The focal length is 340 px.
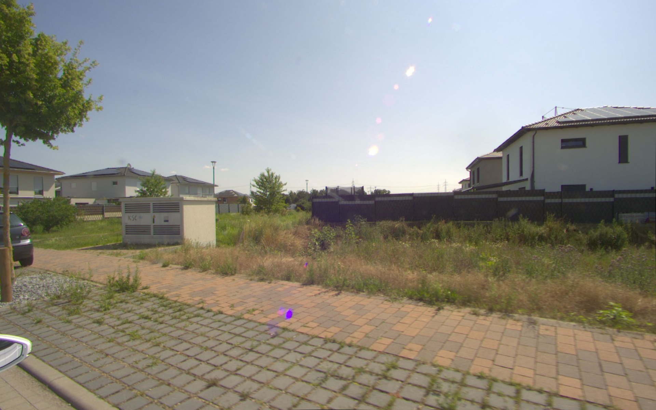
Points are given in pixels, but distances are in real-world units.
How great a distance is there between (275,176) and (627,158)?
26.0 metres

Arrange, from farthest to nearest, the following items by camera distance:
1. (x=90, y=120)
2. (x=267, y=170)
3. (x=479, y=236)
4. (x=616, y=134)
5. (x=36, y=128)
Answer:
(x=267, y=170)
(x=616, y=134)
(x=479, y=236)
(x=90, y=120)
(x=36, y=128)

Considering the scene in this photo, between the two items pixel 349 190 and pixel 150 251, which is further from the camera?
pixel 349 190

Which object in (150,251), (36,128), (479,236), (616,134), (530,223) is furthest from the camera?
(616,134)

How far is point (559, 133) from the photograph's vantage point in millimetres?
22608

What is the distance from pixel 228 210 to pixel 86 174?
22.2 metres

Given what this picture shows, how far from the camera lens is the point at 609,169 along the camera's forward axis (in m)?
21.8

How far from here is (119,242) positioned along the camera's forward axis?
1327cm

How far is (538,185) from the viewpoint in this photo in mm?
23009

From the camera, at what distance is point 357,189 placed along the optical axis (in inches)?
945

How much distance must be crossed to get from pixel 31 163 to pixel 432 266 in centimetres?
4803

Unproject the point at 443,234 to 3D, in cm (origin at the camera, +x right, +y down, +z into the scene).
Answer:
(649, 124, 1893)

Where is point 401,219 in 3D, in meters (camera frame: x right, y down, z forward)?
(4.84, 0.52, 22.23)

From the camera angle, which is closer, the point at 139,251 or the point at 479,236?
the point at 139,251

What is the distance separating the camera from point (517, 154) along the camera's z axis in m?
26.6

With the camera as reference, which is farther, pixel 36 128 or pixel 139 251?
pixel 139 251

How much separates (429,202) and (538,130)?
928cm

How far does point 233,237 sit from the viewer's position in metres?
15.2

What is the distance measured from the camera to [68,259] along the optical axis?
30.8 feet

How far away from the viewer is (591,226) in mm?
18576

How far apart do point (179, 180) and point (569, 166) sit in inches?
2319

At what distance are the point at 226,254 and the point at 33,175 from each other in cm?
4447

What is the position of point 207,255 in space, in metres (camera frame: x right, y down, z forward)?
(-3.18, 1.12, 8.80)
